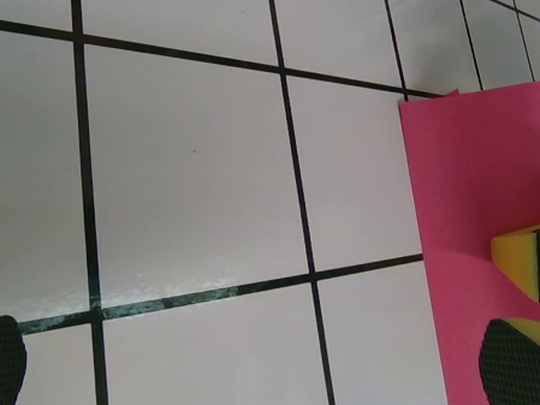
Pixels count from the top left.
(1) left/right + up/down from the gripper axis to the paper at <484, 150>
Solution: 129 mm to the right, then 36 mm down
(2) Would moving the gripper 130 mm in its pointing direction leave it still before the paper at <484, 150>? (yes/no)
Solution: yes
